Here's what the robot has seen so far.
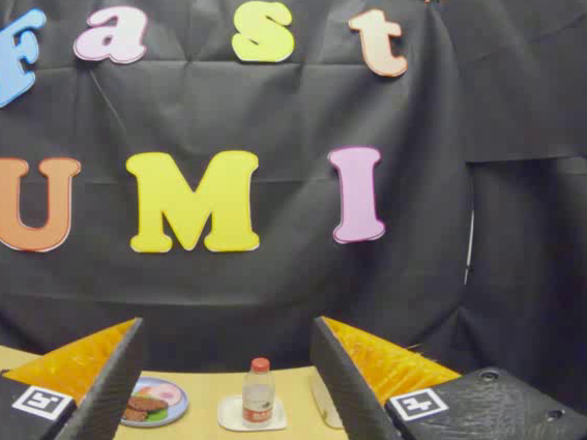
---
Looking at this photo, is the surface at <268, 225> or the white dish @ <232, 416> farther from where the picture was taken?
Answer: In terms of distance to the camera, between the surface at <268, 225> and the white dish @ <232, 416> the larger belongs to the surface at <268, 225>.
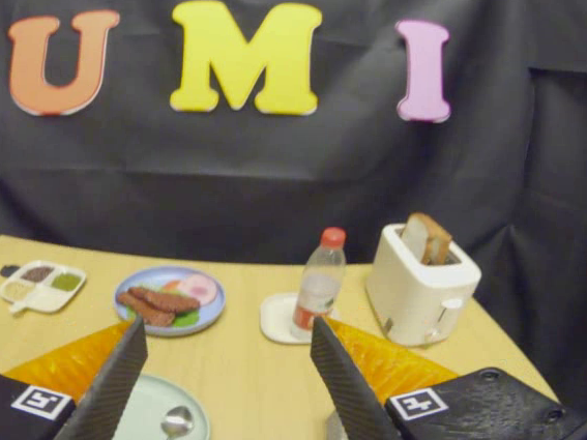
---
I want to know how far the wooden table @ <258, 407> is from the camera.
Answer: In this image, the depth of the wooden table @ <258, 407> is roughly 0.401 meters.
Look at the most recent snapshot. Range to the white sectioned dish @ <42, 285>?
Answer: As far as I can tell, the white sectioned dish @ <42, 285> is 0.525 meters from the camera.
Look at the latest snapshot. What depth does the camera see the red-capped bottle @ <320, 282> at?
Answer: The range from the camera to the red-capped bottle @ <320, 282> is 0.473 meters.
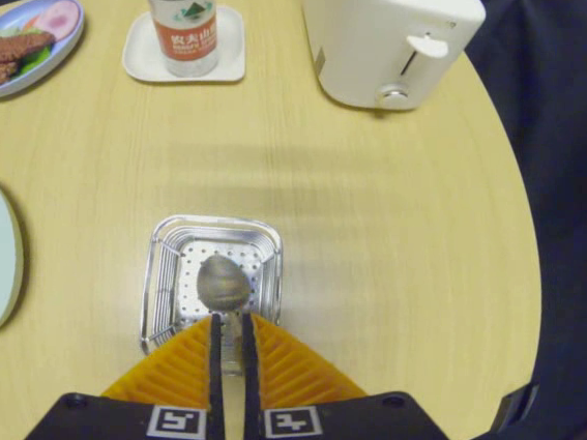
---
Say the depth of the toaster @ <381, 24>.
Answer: The range from the camera to the toaster @ <381, 24> is 0.206 meters.
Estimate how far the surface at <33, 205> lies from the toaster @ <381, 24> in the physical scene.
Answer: Measured point to point, the toaster @ <381, 24> and the surface at <33, 205> are 0.368 meters apart.
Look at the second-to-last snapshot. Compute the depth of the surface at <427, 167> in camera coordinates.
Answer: The z-distance from the camera to the surface at <427, 167> is 0.848 meters.
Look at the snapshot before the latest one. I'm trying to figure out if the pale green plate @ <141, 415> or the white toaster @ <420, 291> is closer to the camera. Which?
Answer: Looking at the pale green plate @ <141, 415> and the white toaster @ <420, 291>, what sits nearer the lens is the pale green plate.
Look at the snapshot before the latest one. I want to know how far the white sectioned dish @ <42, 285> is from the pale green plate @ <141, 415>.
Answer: The direct distance between the white sectioned dish @ <42, 285> and the pale green plate @ <141, 415> works out to 0.390 meters.
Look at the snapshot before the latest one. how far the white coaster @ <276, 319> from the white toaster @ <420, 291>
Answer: The direct distance between the white coaster @ <276, 319> and the white toaster @ <420, 291> works out to 0.265 meters.
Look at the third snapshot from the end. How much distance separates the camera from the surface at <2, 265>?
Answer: As far as I can tell, the surface at <2, 265> is 0.708 meters from the camera.
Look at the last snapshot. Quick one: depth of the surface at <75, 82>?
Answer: The surface at <75, 82> appears at a camera distance of 0.299 meters.
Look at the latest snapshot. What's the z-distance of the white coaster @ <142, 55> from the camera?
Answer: The white coaster @ <142, 55> sits 0.313 meters from the camera.
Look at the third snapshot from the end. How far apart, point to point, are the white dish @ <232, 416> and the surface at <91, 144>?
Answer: Taking depth into account, the white dish @ <232, 416> and the surface at <91, 144> are 0.862 meters apart.
